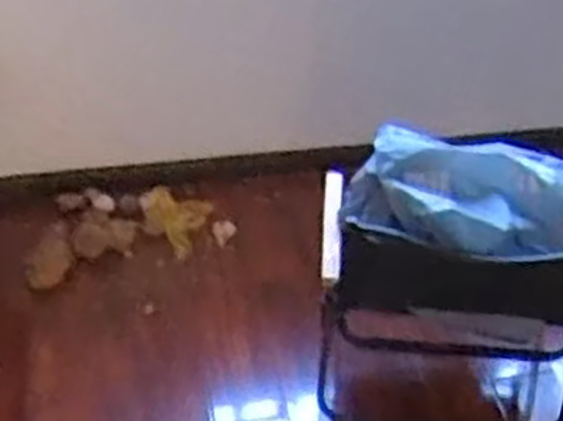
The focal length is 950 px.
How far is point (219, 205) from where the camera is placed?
96.00 inches

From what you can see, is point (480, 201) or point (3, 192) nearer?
point (480, 201)

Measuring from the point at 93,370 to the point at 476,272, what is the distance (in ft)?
2.96

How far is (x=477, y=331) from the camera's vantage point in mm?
1820

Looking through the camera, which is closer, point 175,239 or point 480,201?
point 480,201

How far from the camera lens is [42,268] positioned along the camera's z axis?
2.19 meters

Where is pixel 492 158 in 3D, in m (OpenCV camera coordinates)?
(0.367, -0.093, 1.648)

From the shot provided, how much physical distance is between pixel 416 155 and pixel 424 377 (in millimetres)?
532

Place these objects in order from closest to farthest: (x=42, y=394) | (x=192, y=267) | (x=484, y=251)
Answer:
(x=484, y=251), (x=42, y=394), (x=192, y=267)

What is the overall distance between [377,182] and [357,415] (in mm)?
510

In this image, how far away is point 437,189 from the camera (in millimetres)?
1603

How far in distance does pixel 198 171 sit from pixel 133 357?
1.837 ft

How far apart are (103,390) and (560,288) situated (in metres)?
1.00

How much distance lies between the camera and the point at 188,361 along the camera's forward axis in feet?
6.94

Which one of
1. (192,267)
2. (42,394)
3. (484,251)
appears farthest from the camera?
(192,267)

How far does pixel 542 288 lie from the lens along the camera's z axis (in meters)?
1.60

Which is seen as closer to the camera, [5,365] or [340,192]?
[340,192]

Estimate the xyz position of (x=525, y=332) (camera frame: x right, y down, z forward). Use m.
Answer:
(0.472, 0.236, 1.804)

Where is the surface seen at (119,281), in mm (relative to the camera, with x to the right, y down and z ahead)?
(-362, 162, 2207)

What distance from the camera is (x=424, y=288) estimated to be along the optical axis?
1.68 m

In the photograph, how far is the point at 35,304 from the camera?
84.38 inches

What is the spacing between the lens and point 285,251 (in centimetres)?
208.0

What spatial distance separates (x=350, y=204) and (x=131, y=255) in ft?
2.36
